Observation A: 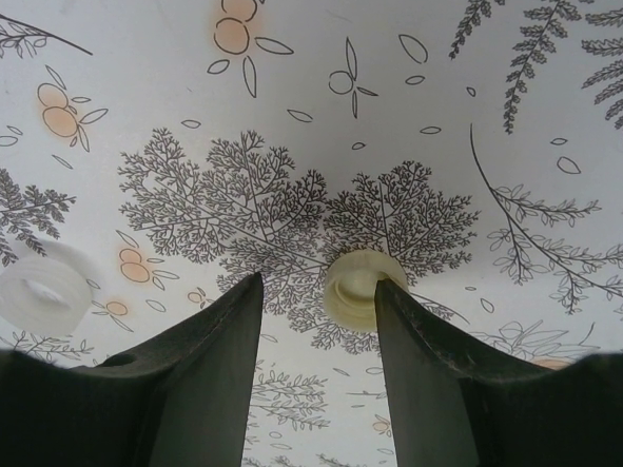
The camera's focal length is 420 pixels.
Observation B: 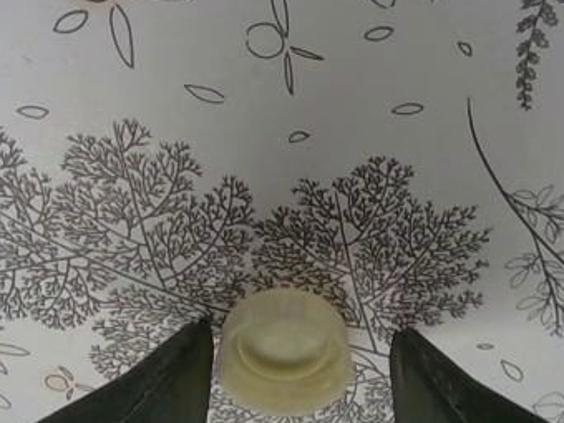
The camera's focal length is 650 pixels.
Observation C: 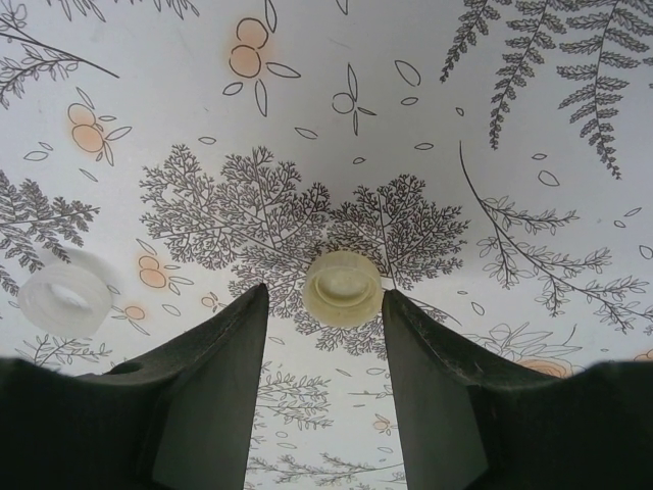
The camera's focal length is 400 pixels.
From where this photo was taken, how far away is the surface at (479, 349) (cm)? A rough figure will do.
approximately 9 cm

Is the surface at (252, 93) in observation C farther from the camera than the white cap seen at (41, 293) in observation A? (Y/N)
N

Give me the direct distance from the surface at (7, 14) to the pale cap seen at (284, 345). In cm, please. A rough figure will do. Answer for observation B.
approximately 9 cm

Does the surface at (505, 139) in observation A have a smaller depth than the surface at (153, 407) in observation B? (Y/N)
N

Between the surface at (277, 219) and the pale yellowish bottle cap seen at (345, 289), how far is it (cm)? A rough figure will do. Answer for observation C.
approximately 4 cm

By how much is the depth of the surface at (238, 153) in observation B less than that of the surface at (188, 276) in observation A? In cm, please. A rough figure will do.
3 cm

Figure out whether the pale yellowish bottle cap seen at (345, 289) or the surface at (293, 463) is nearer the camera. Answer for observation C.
the pale yellowish bottle cap seen at (345, 289)

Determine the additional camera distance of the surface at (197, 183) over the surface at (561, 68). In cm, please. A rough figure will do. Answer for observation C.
approximately 3 cm

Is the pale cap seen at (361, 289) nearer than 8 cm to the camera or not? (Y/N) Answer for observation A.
N

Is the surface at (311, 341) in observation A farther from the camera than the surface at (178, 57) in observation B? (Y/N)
Y

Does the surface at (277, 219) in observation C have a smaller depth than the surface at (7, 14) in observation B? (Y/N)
N

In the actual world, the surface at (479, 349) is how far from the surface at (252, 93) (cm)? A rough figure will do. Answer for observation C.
approximately 10 cm

